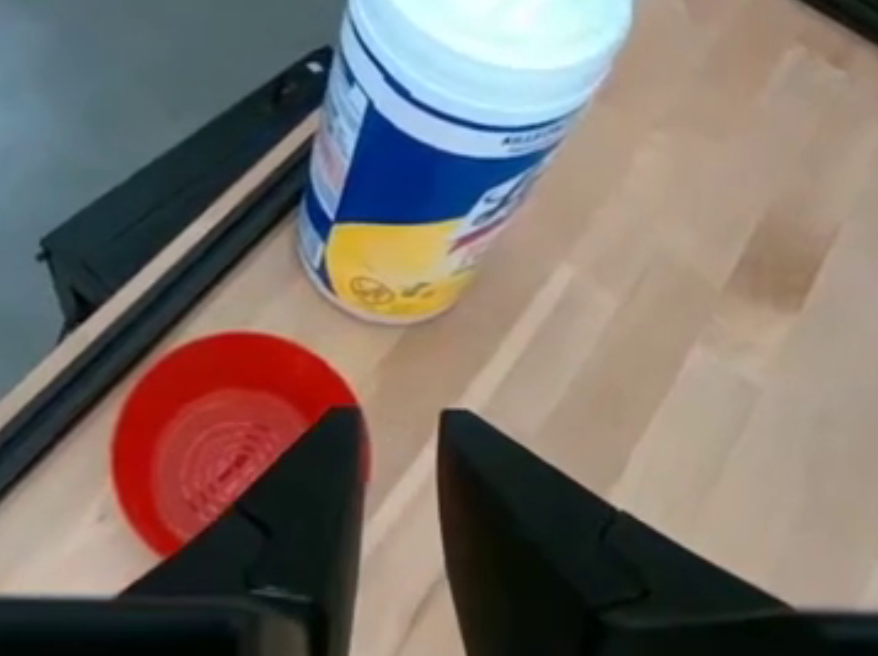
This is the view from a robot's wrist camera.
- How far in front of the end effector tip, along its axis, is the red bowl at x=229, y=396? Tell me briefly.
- 28.3 cm.
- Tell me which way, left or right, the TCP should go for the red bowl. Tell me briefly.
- Left, judging by the image.
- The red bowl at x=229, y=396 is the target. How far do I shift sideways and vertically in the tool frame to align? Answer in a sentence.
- Move the gripper 6.0 cm to the left and 13.4 cm down.
